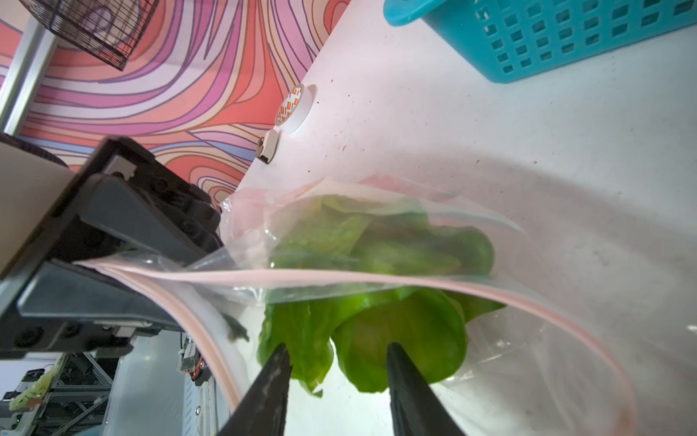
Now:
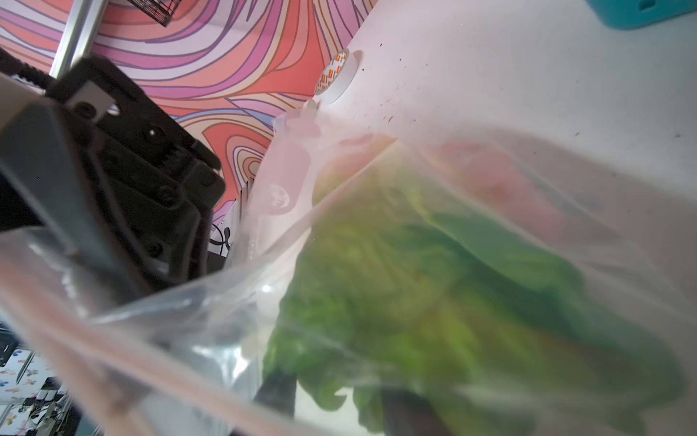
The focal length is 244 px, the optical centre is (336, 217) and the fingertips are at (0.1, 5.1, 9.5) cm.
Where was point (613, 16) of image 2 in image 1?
[490, 76]
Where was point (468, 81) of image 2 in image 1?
[402, 117]
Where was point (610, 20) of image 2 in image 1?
[490, 78]
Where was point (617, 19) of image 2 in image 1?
[492, 78]
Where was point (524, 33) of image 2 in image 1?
[439, 80]
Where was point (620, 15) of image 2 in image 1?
[493, 75]
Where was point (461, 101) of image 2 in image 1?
[397, 134]
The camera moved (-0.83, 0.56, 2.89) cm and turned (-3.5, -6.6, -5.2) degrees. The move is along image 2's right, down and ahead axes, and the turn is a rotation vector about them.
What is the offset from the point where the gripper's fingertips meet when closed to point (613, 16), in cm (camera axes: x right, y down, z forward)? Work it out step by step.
In image 1: (490, 76)
Lens distortion: small
With the camera's turn undone = (490, 76) rotated by (3.5, 6.6, 5.2) degrees = (555, 59)
Shift in x = 555 - 613 = -58 px
Pixels from centre = 555 - 336 = 219 px
Depth = (focal length * move right - pixels from centre * move ahead) / shift = (244 * (-0.83) - 219 * 2.89) / (-58) = (-202.52 - 632.91) / (-58) = -835.43 / (-58) = 14.4 cm
Right of the camera ≈ 16.4 cm
Down from the camera ≈ -11.0 cm
From the fingertips = (right, down, depth) - fingertips = (16.4, -11.0, 14.4) - (0.1, 5.1, 9.5) = (16.3, -16.1, 4.9) cm
Is that point where the fingertips would close? no
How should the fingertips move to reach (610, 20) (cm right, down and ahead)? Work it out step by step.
In image 1: (490, 78)
Lens distortion: small
With the camera's turn undone = (490, 78) rotated by (3.5, 6.6, 5.2) degrees = (555, 62)
Shift in x = 555 - 610 = -55 px
Pixels from centre = 555 - 336 = 219 px
Depth = (focal length * move right - pixels from centre * move ahead) / shift = (244 * (-0.83) - 219 * 2.89) / (-55) = (-202.52 - 632.91) / (-55) = -835.43 / (-55) = 15.2 cm
Right of the camera ≈ 17.1 cm
Down from the camera ≈ -11.4 cm
From the fingertips = (right, down, depth) - fingertips = (17.1, -11.4, 15.2) - (0.1, 5.1, 9.5) = (17.0, -16.5, 5.7) cm
Is that point where the fingertips would close? no
